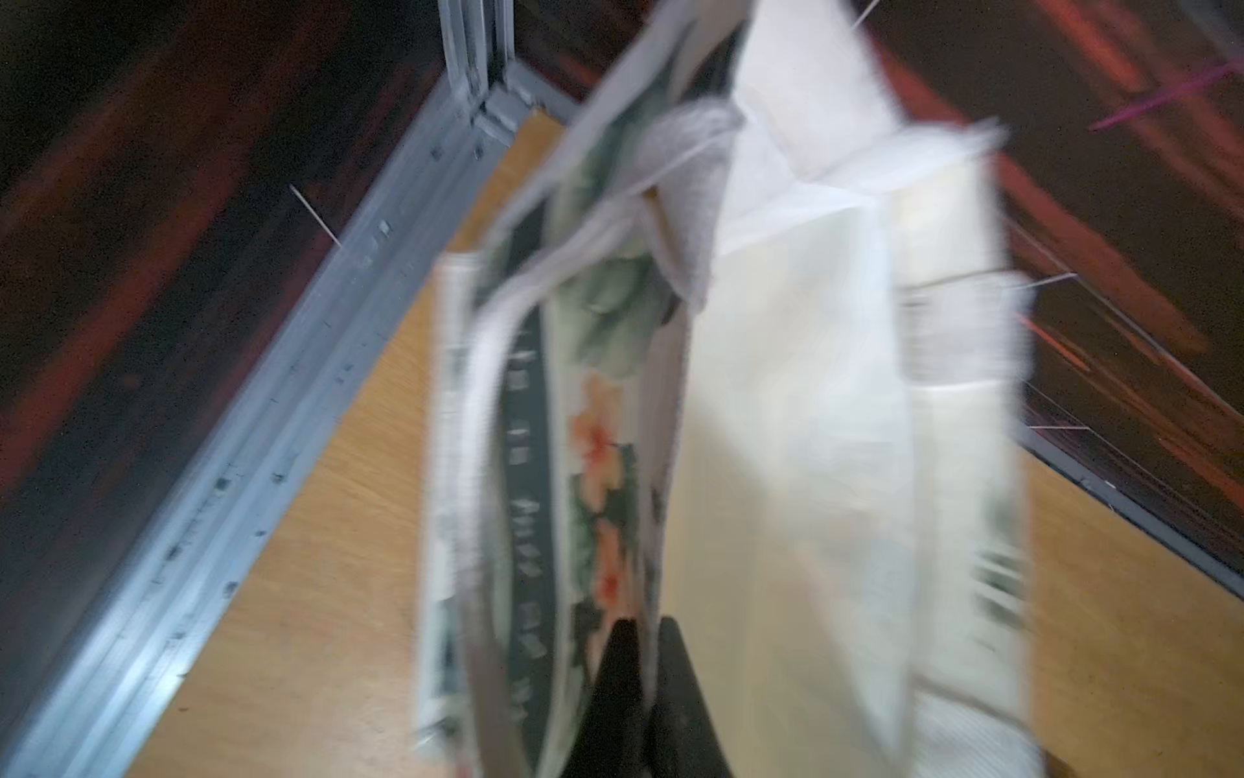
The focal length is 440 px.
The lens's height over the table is 36.0 cm.
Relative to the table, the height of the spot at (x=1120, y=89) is 25.4 cm.
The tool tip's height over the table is 26.3 cm.
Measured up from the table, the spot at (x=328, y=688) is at 0.0 cm.
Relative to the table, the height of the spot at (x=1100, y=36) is 26.1 cm.
